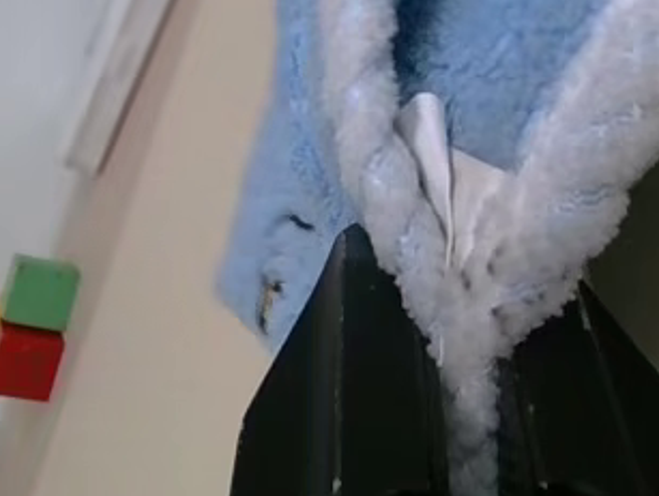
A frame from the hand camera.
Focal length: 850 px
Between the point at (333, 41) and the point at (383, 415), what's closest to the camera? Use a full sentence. Weighing the point at (333, 41) against the point at (383, 415) for camera distance, the nearer is the point at (383, 415).
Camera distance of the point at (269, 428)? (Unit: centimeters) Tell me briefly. The camera depth at the point at (269, 428) is 6.4 centimeters.
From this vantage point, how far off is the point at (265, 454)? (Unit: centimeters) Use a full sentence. The range from the camera to the point at (265, 454) is 6.3 centimeters.
